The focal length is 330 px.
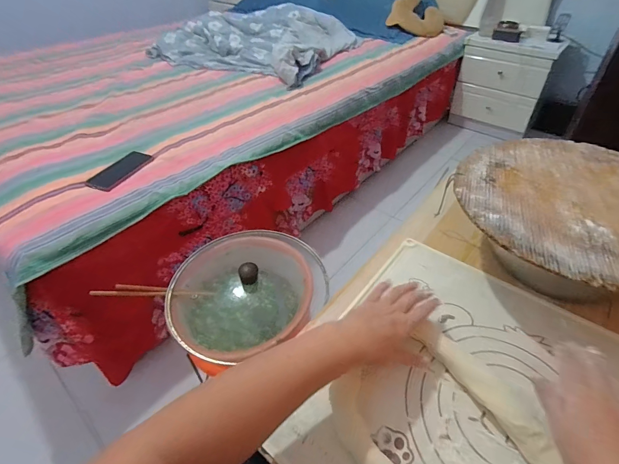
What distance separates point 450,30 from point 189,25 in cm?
136.6

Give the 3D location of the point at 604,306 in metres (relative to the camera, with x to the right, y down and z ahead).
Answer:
(0.452, 0.113, 0.484)

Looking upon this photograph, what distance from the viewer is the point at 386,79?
132.7 centimetres

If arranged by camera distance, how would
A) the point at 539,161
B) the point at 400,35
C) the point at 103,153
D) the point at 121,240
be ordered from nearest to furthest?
the point at 539,161
the point at 121,240
the point at 103,153
the point at 400,35

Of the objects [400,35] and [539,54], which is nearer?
[539,54]

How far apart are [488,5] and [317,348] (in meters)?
2.14

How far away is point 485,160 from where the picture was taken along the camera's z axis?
0.57m

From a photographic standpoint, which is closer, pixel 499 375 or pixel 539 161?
pixel 499 375

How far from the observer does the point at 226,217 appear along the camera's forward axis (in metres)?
1.02

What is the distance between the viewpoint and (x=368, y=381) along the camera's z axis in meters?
0.44

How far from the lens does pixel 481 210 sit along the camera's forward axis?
0.47 m

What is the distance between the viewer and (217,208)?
0.98m

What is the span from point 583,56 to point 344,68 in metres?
1.38

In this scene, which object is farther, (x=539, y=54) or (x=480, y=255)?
(x=539, y=54)

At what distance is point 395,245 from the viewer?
606 millimetres

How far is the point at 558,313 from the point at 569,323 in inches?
0.79

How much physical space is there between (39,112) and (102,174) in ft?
1.77

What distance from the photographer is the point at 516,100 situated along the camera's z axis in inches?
65.18

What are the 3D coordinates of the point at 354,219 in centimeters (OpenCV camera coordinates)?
(20.3, -6.0, 147.2)

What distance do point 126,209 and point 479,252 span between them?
0.78 m

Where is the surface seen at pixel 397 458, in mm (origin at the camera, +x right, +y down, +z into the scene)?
(99, 252, 379)

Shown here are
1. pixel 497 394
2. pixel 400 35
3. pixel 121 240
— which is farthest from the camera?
pixel 400 35

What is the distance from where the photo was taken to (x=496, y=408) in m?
0.39
